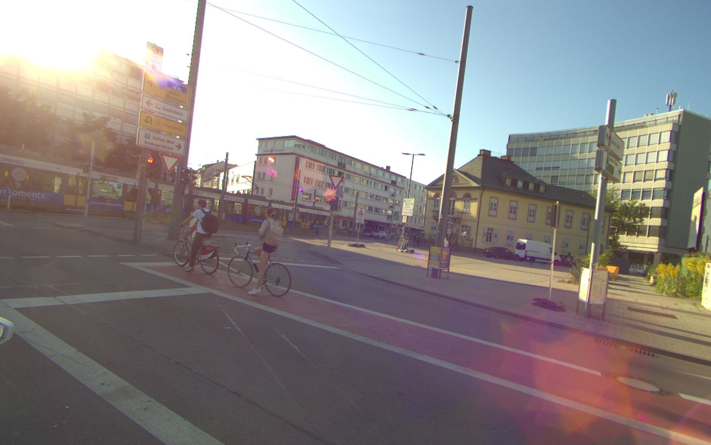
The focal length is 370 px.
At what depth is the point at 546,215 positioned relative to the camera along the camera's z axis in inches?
2146

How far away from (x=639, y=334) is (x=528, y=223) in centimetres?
4874

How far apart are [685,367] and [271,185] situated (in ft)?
217

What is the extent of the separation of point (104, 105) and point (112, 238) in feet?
145

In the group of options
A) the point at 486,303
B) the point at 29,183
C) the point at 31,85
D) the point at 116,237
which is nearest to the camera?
the point at 486,303

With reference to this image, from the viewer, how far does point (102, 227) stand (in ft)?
59.0

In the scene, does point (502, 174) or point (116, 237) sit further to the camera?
point (502, 174)

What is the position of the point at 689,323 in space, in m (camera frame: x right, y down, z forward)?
(9.73, 2.58, 10.69)

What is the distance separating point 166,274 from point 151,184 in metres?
25.0

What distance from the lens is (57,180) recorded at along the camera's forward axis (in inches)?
905

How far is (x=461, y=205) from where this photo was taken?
5274cm

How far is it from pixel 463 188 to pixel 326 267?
41.6 metres

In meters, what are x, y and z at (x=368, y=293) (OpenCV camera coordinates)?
(0.30, 1.56, 9.65)

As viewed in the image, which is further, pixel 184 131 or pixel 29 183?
pixel 29 183

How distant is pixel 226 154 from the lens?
3257 centimetres

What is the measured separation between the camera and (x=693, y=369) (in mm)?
6466

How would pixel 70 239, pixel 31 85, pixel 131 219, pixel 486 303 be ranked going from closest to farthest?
1. pixel 486 303
2. pixel 70 239
3. pixel 131 219
4. pixel 31 85

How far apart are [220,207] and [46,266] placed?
26115 millimetres

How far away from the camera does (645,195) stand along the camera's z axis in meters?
70.3

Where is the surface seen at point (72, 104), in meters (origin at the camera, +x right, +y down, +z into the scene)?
(-35.31, -15.24, 45.36)

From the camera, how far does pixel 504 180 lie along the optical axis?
53295 mm

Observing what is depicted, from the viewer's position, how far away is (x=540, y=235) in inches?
2142

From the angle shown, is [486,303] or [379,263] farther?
[379,263]
